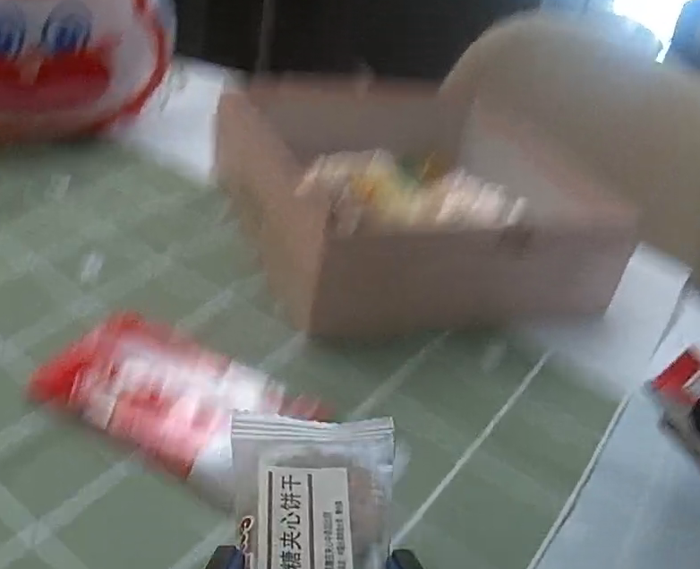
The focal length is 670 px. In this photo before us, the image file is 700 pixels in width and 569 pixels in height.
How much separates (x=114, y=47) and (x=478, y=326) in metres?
0.33

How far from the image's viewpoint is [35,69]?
0.42 m

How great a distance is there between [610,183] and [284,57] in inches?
77.64

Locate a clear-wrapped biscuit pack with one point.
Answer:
(311, 555)

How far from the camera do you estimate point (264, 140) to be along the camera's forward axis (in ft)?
1.15

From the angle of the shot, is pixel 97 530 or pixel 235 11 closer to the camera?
pixel 97 530

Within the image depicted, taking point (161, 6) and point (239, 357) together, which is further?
point (161, 6)

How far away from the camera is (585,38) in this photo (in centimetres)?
75.7

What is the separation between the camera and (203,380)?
272 millimetres

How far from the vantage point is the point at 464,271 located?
1.082 ft

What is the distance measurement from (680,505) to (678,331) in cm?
15.6

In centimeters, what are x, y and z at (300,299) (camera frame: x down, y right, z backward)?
(0.7, -2.4, -31.9)

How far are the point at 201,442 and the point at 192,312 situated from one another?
0.10 meters

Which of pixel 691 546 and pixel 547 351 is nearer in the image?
pixel 691 546

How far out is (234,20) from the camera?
2.30m

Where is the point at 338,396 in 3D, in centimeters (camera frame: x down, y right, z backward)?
(4.9, -0.5, -29.2)

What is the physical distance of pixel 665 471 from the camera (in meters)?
0.29

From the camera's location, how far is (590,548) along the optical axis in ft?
0.80
